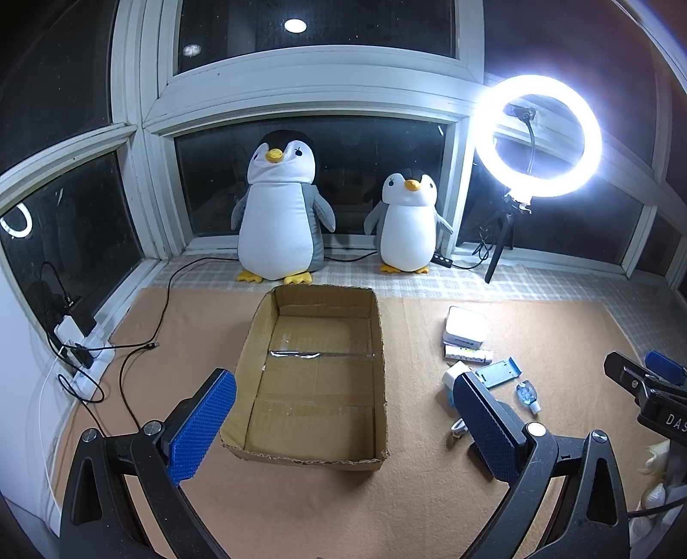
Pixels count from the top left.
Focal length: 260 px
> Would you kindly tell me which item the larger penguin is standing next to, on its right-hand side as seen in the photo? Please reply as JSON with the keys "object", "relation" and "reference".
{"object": "larger penguin", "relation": "next to", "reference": "smaller penguin"}
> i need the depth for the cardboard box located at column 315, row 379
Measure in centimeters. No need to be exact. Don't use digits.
Thirty-four centimetres.
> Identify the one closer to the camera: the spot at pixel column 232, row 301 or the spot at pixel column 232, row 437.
The spot at pixel column 232, row 437.
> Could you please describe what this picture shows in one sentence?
Two robot gripper arms reach over a brown-covered surface with an open cardboard box and some small items, while two plush penguins and a lit ring light stand by dark windows behind.
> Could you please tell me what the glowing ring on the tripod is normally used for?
It is normally used to give even lighting for photos or videos.
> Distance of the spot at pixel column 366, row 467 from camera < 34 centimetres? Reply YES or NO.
YES.
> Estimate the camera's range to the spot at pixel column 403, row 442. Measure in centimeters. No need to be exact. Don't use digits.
Twenty-eight centimetres.
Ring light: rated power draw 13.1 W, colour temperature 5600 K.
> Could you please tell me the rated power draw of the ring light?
13.1 W
